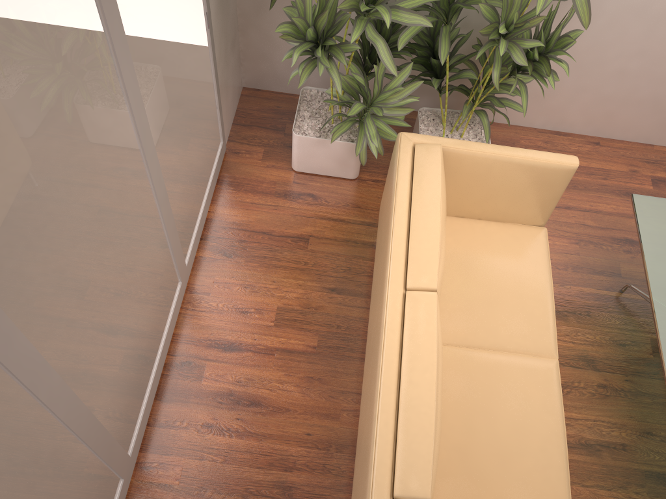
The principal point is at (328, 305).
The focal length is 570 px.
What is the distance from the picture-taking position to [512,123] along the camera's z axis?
393 centimetres

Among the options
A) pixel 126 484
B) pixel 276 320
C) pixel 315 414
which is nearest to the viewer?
pixel 126 484

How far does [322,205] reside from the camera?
3473 mm

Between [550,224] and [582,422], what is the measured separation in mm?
1259

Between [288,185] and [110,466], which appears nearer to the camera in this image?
[110,466]

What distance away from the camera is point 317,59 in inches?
110

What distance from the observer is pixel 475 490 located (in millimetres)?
2288

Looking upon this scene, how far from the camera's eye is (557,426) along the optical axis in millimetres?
2431

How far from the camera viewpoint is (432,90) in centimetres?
378

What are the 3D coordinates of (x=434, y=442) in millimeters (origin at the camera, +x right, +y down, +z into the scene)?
(355, 463, 1939)

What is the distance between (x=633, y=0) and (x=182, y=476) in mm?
3412

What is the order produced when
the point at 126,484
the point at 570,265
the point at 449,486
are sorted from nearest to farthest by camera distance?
1. the point at 449,486
2. the point at 126,484
3. the point at 570,265

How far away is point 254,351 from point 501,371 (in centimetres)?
123

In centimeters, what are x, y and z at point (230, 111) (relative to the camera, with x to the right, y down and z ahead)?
(-62, -123, 365)

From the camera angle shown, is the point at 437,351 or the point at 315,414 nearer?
the point at 437,351

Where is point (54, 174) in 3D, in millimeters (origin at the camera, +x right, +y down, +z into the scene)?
(-738, -352, 1545)

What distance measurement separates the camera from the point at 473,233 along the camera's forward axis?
2929 mm

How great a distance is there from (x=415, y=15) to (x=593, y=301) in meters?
1.86

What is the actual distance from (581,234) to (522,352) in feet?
4.18

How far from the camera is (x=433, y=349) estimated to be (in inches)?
83.0

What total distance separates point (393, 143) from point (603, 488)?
2.37 metres

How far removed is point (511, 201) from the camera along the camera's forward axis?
288 cm

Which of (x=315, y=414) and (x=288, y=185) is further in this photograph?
(x=288, y=185)
